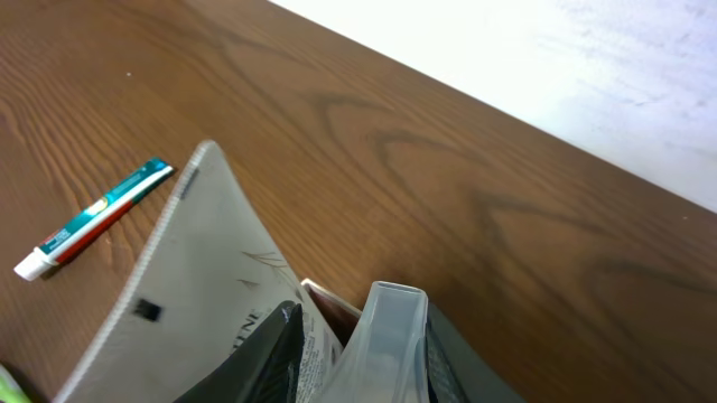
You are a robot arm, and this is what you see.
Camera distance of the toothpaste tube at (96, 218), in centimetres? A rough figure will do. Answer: 32 cm
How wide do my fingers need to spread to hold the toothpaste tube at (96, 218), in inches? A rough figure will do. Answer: 1 in
